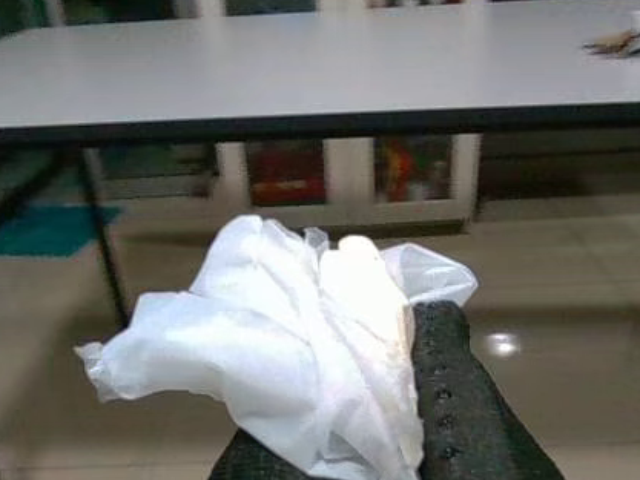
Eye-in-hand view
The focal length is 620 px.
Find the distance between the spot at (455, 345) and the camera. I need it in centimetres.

Roughly 7.5 cm.

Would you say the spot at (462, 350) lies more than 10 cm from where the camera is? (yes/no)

No.

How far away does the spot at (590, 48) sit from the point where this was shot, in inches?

30.9 in, roughly.

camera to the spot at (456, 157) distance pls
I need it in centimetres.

Looks like 163.2 cm.

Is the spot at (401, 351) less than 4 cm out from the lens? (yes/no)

No.

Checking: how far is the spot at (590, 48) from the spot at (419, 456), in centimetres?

Best guess: 83.3 cm.

